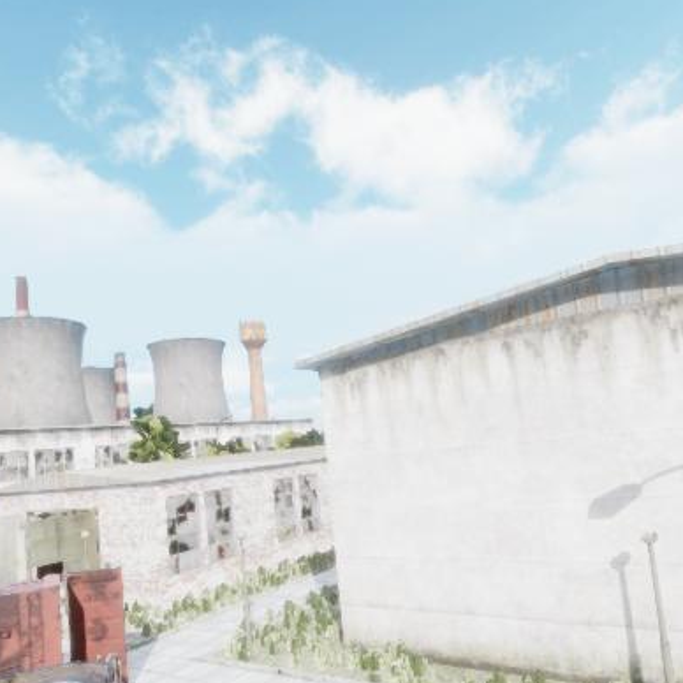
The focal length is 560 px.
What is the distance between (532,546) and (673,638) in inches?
126

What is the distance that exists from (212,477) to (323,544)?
857 centimetres

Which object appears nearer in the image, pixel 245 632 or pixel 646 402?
pixel 646 402

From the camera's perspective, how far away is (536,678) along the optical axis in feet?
37.3

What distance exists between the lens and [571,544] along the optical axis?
11821 mm

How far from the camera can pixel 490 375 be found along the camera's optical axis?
13.3 meters

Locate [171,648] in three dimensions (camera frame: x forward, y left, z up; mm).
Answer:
(16958, 5169, -9517)

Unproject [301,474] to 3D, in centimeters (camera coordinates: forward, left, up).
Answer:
(2962, 200, -721)

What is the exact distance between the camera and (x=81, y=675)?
7.99m

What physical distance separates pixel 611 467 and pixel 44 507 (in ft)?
81.7

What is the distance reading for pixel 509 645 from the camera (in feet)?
40.5

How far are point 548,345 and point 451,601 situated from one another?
6.65 m

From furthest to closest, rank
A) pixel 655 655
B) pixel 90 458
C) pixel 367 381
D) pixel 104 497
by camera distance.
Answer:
pixel 90 458 > pixel 104 497 > pixel 367 381 > pixel 655 655

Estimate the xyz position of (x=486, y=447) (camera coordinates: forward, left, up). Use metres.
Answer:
(13.19, -3.53, -2.62)

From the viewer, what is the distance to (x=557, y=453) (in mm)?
12221

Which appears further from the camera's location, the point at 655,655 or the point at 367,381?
the point at 367,381

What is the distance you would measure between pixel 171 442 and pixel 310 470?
661 inches

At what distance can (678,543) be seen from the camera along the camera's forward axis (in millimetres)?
10636

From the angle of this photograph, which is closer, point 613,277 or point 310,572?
point 613,277

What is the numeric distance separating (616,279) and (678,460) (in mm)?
3990

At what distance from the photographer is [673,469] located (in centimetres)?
1086

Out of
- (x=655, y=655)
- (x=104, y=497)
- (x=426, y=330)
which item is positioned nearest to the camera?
(x=655, y=655)

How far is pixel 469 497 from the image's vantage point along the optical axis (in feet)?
43.7
